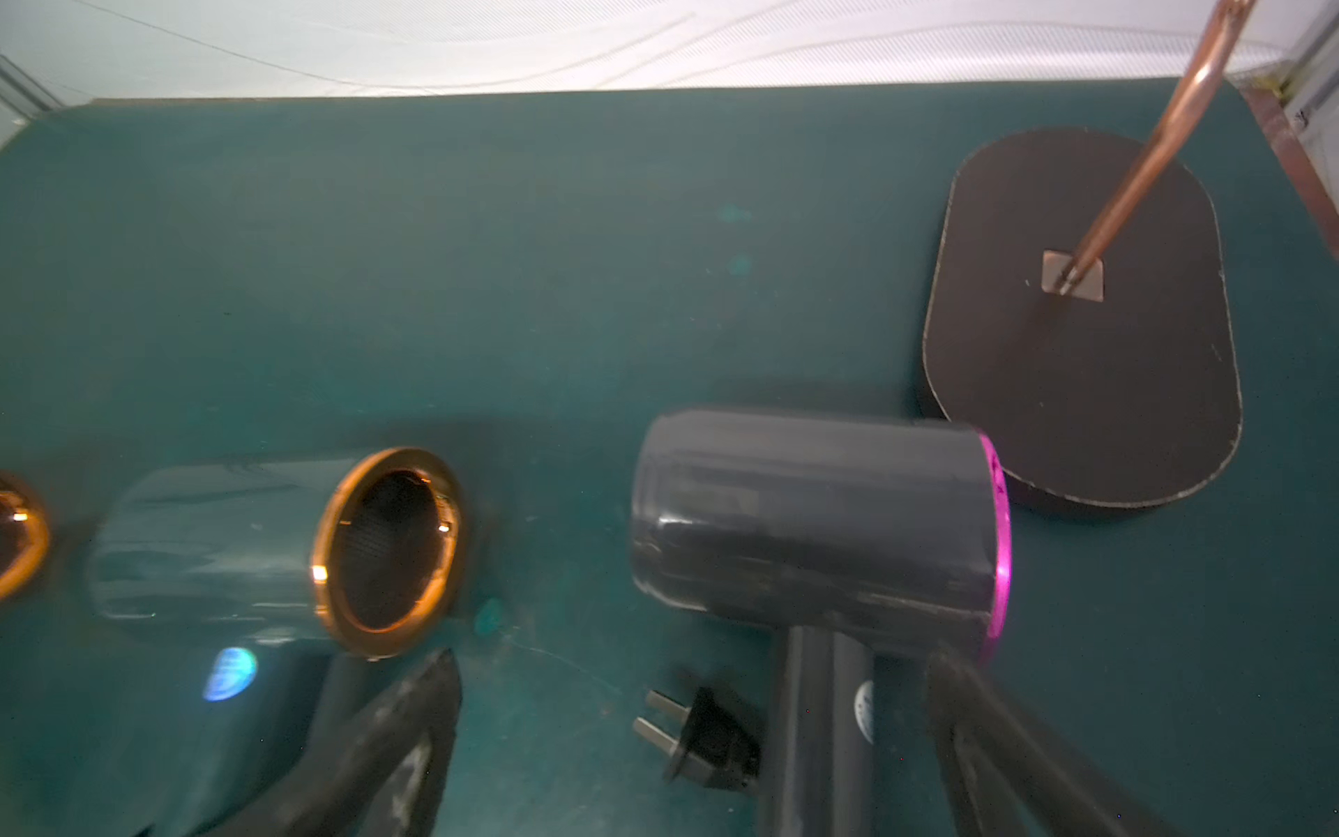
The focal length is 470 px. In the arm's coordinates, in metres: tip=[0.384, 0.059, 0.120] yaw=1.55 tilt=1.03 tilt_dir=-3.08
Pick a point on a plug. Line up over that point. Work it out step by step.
Plug: at (713, 754)
Where the gripper would land: (722, 702)
Gap right in the picture: about -0.004 m
Gap up in the picture: about -0.016 m
Picture right, in the arm's axes = (cos(yaw), sin(yaw)) = (cos(1.55), sin(1.55)) = (0.021, 1.000)
Picture up, in the arm's axes = (-sin(yaw), cos(yaw)) = (-1.000, 0.021)
Move = gap right * picture right + gap up * picture up = -0.004 * (0.021, 1.000) + (-0.016) * (-1.000, 0.021) = (0.016, -0.004) m
New position = tip + move = (0.384, 0.059) + (0.016, -0.004) = (0.400, 0.055) m
Distance to move = sqrt(0.016^2 + (-0.004)^2) = 0.016 m
Lined up already (within 0.02 m)? 0.016 < 0.02, so yes
